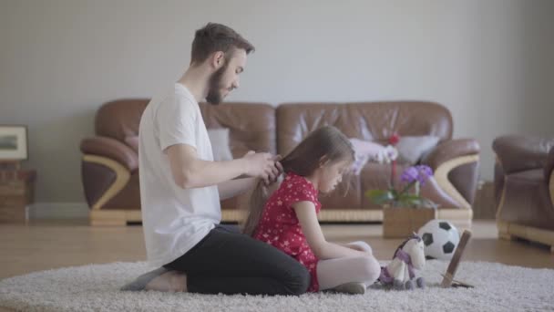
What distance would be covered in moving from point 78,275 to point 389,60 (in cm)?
396

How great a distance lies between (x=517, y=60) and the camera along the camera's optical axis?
6289mm

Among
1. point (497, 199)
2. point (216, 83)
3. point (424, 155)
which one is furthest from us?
point (424, 155)

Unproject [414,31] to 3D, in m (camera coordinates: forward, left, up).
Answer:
(6.27, -1.15, 1.04)

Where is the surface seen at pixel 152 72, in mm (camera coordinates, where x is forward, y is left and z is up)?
(6234, 1037, 695)

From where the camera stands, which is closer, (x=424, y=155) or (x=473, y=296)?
(x=473, y=296)

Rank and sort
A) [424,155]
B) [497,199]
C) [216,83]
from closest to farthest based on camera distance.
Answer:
[216,83], [497,199], [424,155]

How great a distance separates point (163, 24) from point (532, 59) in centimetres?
311

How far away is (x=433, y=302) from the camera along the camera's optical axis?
7.82 ft

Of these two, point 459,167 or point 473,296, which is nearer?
point 473,296

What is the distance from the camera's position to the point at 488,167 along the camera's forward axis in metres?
6.29

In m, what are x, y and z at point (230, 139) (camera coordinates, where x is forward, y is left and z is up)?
(5.92, 0.37, 0.13)

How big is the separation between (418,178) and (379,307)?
7.59 ft

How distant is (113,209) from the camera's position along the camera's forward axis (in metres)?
5.37

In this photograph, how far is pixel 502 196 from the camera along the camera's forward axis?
4.45 m

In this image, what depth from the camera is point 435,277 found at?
292 centimetres

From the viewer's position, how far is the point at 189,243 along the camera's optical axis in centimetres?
239

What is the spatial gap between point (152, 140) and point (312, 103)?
3.76 m

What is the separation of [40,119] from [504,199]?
378cm

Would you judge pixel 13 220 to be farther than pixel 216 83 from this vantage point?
Yes

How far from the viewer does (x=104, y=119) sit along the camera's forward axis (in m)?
5.92

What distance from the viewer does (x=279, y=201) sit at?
255 centimetres

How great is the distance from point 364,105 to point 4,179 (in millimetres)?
2864
